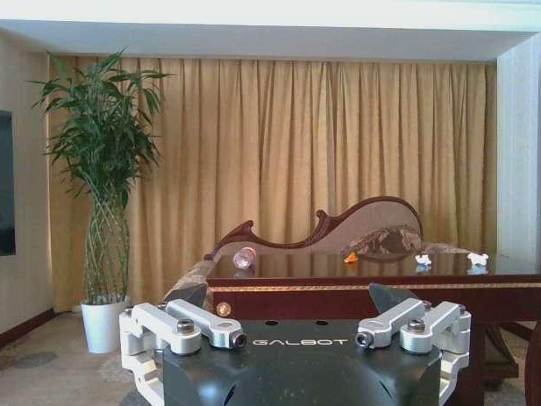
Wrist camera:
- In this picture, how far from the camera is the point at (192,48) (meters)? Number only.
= 2.88
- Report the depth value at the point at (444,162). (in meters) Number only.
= 3.31
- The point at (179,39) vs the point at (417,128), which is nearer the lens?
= point at (179,39)
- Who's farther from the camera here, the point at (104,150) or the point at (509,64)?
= point at (509,64)
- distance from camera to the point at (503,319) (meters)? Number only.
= 1.09
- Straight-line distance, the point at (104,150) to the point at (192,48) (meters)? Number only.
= 1.16
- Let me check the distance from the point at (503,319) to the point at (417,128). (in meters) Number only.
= 2.57
